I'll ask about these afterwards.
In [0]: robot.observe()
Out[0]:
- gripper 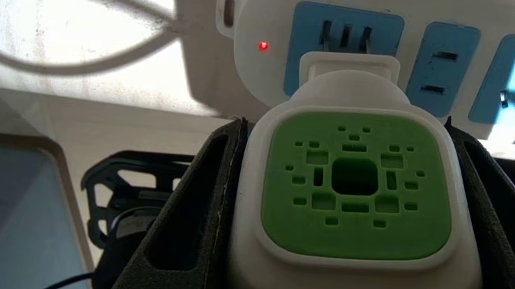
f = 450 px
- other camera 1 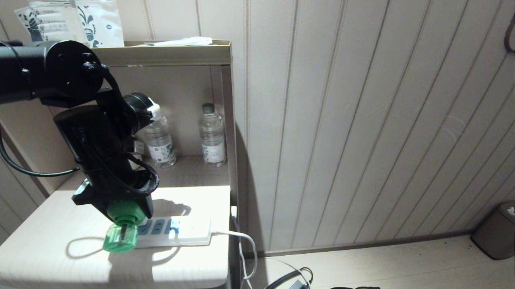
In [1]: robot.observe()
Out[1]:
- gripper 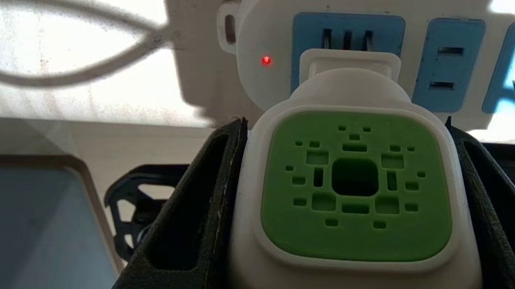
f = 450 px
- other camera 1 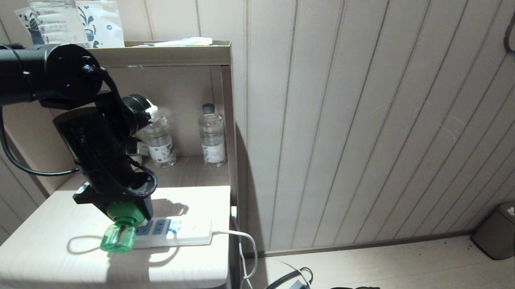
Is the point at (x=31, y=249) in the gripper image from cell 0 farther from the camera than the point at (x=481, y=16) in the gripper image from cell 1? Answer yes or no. Yes.
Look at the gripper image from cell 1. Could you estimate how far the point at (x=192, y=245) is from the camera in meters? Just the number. 0.090
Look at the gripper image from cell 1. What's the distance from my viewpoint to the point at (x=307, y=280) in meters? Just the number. 0.074
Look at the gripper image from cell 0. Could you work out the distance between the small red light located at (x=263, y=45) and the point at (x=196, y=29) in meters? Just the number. 0.043
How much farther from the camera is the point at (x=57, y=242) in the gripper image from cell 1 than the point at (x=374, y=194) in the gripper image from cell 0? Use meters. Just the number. 1.183
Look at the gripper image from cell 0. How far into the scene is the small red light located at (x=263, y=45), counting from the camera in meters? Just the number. 0.161
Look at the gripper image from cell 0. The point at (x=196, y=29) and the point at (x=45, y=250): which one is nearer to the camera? point at (x=196, y=29)
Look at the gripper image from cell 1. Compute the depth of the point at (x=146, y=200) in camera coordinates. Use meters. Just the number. 0.451
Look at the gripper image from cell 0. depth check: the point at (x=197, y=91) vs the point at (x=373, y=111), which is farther point at (x=197, y=91)
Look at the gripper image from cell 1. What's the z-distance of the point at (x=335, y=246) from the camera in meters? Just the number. 0.075
